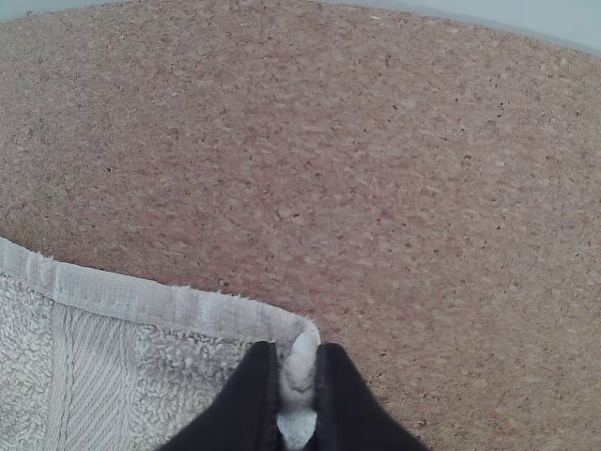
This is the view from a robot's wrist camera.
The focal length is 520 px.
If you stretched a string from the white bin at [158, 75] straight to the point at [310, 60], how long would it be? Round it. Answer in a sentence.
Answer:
There isn't a white bin in this view.
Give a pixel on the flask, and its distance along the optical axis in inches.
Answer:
I don't see the flask anywhere in the frame.
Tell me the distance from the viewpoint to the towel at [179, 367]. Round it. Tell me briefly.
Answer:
Roughly 4 inches.
